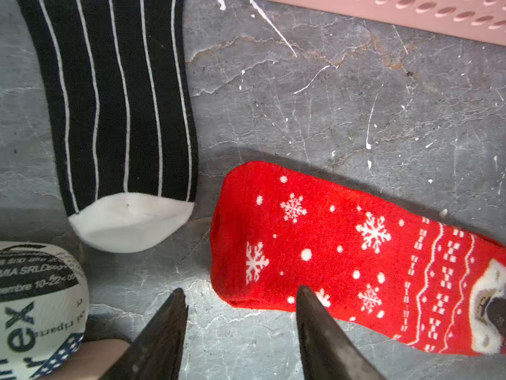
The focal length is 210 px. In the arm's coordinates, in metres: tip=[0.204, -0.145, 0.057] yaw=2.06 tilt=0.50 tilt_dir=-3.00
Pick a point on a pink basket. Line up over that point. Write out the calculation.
Pink basket: pixel (491, 16)
Spot straight below the gripper: (231, 272)
Gap right in the picture ≈ 0.169 m
Gap up in the picture ≈ 0.150 m
Picture right, in the arm's axes = (cos(yaw), sin(yaw)) = (cos(2.06), sin(2.06)) = (-0.470, 0.883)
Picture up, in the arm's axes = (-sin(yaw), cos(yaw)) = (-0.883, -0.470)
Move = gap right × picture right + gap up × picture up = 0.169 × (-0.470, 0.883) + 0.150 × (-0.883, -0.470) = (-0.212, 0.079) m
Target = tip + move = (0.204, -0.145) + (-0.212, 0.079) = (-0.008, -0.066) m
Length of the move = √((-0.212)² + 0.079²) = 0.226 m
Lined up before the move (within 0.02 m)? 0.226 ≥ 0.02, so no
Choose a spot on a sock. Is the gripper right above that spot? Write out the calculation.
Sock: pixel (400, 273)
Spot straight below the gripper: (231, 272)
Gap right in the picture ≈ 0.124 m
Gap up in the picture ≈ -0.013 m
Picture right, in the arm's axes = (cos(yaw), sin(yaw)) = (cos(2.06), sin(2.06)) = (-0.470, 0.883)
Picture up, in the arm's axes = (-sin(yaw), cos(yaw)) = (-0.883, -0.470)
Move = gap right × picture right + gap up × picture up = 0.124 × (-0.470, 0.883) + (-0.013) × (-0.883, -0.470) = (-0.047, 0.116) m
Target = tip + move = (0.204, -0.145) + (-0.047, 0.116) = (0.157, -0.029) m
Length of the move = √((-0.047)² + 0.116²) = 0.125 m
Lined up (within 0.02 m)? 0.125 ≥ 0.02, so no
